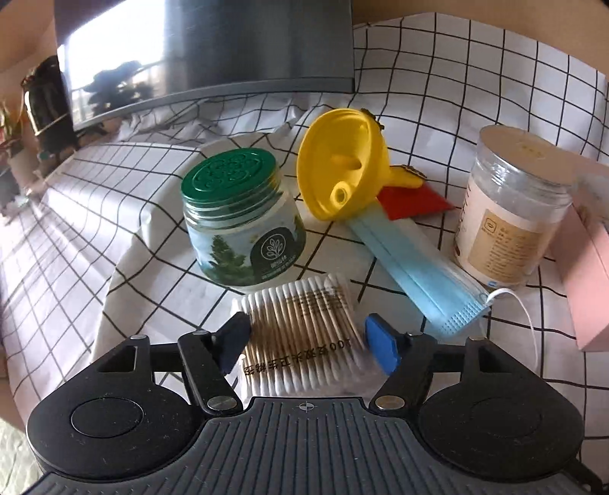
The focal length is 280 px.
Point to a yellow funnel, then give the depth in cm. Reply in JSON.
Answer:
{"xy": [343, 168], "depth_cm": 25.2}

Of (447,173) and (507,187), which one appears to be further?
(447,173)

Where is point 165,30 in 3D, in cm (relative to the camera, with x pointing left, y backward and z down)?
(20.4, -27.3, -31.4)

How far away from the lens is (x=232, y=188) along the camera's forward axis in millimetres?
156

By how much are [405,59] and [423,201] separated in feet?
0.669

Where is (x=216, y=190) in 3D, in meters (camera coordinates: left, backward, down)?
(0.054, -0.157, -0.036)

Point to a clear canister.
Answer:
[510,213]

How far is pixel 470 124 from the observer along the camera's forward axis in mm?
263

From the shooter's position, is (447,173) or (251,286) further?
(447,173)

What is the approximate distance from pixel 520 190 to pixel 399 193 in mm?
130

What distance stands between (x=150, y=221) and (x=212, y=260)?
0.113 metres

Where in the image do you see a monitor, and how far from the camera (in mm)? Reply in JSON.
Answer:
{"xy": [209, 50], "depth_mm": 274}

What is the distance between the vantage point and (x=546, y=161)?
0.382ft

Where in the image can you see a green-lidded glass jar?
[244,221]

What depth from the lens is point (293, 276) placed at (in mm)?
211

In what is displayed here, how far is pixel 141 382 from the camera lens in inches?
2.40

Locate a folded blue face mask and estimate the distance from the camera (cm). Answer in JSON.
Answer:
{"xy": [419, 274], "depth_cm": 18.3}

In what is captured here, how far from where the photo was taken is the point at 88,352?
171 mm

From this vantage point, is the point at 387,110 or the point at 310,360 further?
the point at 387,110

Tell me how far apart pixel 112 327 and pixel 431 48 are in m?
0.456

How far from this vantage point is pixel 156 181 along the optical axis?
10.42 inches

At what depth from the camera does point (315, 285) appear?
0.503 feet
